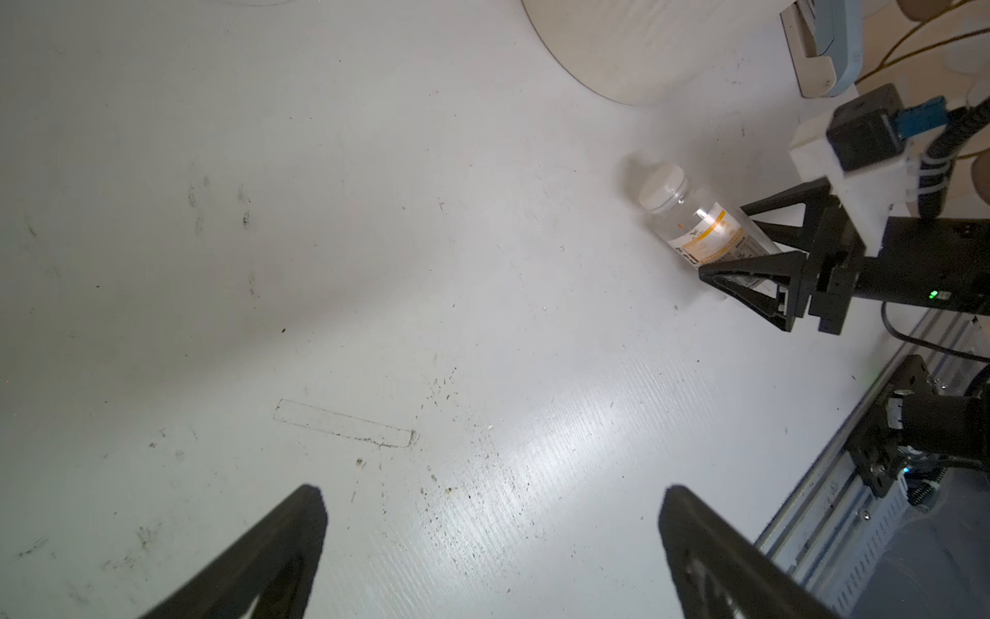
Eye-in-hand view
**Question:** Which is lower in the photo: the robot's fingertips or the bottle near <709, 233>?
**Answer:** the robot's fingertips

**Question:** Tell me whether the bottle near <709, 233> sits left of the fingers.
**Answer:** nope

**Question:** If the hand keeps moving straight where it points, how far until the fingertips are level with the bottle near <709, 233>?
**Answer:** 0.224m

